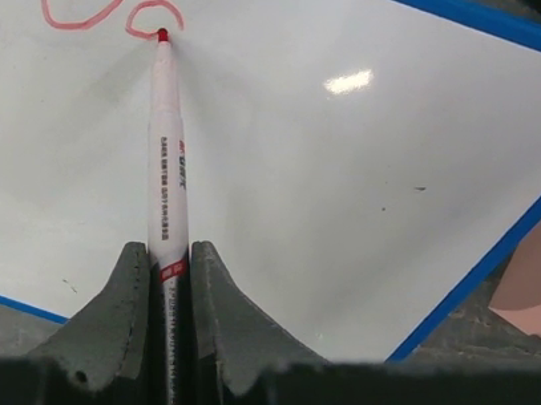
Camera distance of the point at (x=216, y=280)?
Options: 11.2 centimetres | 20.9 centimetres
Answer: 11.2 centimetres
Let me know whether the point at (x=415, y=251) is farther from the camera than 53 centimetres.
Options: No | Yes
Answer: No
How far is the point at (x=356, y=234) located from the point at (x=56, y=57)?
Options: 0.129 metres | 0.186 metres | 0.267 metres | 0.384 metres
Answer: 0.129 metres
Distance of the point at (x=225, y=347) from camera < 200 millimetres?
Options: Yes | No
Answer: Yes
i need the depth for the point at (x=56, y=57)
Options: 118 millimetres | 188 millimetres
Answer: 188 millimetres
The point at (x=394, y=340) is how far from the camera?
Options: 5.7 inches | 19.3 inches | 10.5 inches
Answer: 10.5 inches
